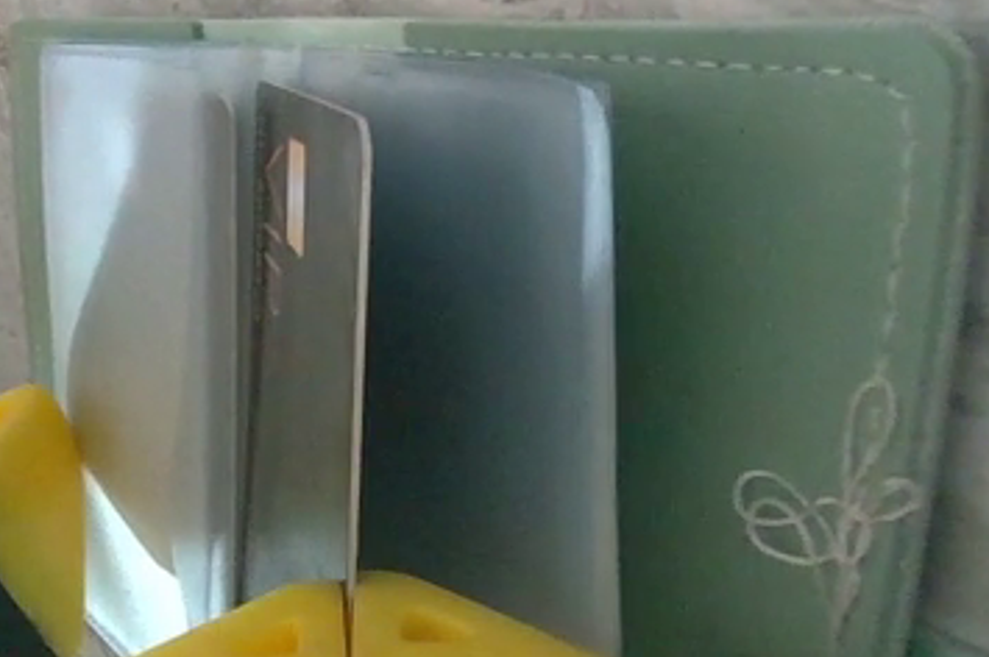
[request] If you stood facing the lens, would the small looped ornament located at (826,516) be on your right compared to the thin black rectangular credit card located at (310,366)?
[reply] No
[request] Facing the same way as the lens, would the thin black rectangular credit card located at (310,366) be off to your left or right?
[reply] Left
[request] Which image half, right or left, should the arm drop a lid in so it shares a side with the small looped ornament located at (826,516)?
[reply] Right
